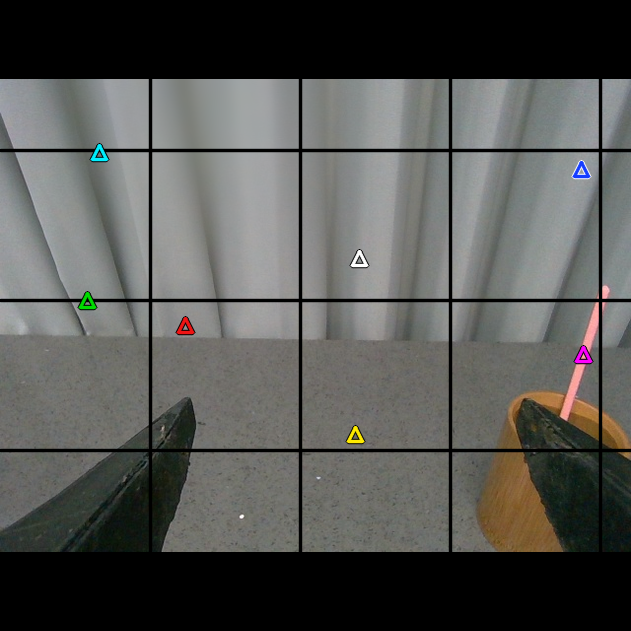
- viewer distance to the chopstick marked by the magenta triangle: 31.8 cm.
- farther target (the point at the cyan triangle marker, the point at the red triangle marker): The point at the red triangle marker.
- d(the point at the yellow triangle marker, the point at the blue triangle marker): 44.2 cm.
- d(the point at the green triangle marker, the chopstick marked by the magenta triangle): 63.5 cm.
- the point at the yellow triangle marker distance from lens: 46.0 cm.
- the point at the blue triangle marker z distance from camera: 49.8 cm.
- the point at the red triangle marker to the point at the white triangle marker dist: 29.2 cm.
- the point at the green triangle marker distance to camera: 59.5 cm.
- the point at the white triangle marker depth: 58.5 cm.
